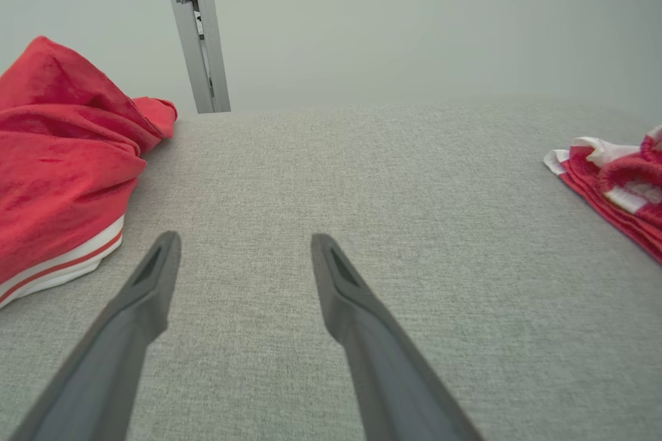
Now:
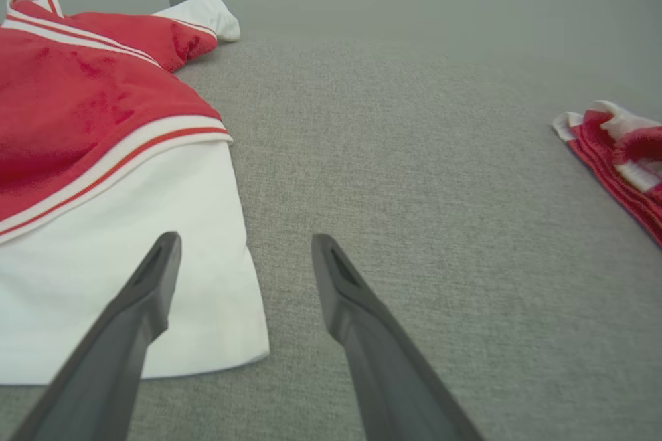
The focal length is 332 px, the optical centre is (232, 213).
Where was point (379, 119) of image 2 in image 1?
[386, 178]
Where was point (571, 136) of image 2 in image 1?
[562, 170]
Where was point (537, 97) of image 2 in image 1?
[529, 137]
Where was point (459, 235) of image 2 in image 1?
[467, 272]
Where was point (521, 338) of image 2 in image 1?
[532, 355]
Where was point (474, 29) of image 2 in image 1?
[469, 72]
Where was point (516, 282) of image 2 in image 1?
[522, 307]
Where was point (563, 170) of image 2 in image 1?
[557, 202]
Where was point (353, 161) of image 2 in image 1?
[368, 217]
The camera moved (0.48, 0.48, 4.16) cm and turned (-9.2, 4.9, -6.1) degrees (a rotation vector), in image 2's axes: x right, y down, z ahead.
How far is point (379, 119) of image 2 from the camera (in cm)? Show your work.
In image 1: (386, 178)
Lens distortion: small
Corrected for the turn = (386, 178) rotated by (9.2, -4.9, 6.1) degrees = (362, 140)
Parallax in y = 140 - 119 = 21 px
Pixels from centre = 140 - 213 = -73 px
Depth = (focal length × move down - pixels from centre × move ahead) / parallax = (332 × 0.48 - (-73) × 4.16) / 21 = (159.36 - (-303.68)) / 21 = 463.04 / 21 = 22.0 cm
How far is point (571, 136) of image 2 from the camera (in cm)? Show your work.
In image 1: (562, 170)
Lens distortion: too large to triangulate
Depth ≈ 20.6 cm
